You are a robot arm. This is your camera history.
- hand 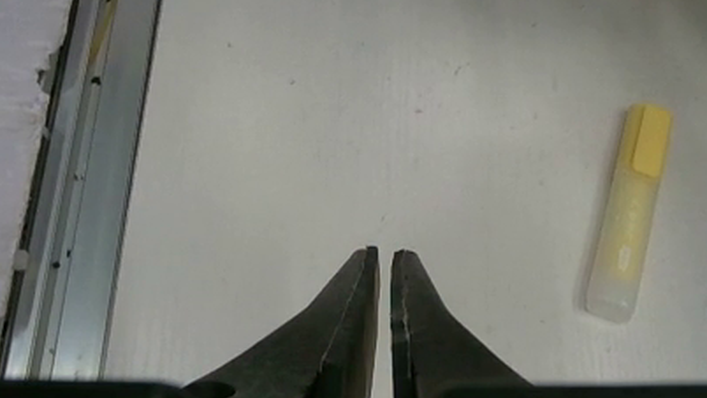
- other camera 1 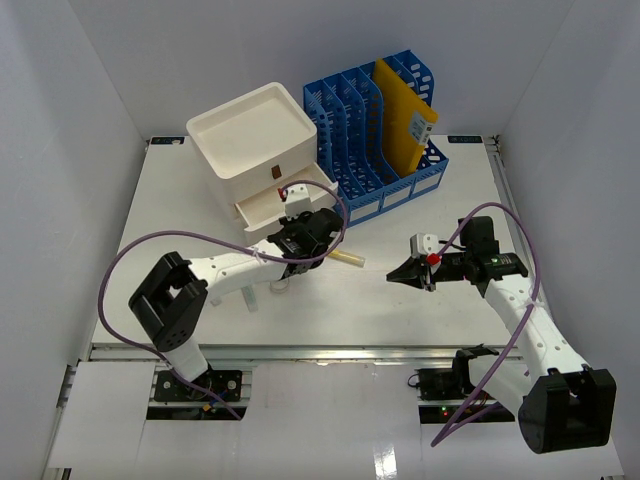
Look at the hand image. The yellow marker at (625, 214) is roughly 2 centimeters across.
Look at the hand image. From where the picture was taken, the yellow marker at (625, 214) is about 34 centimeters away.
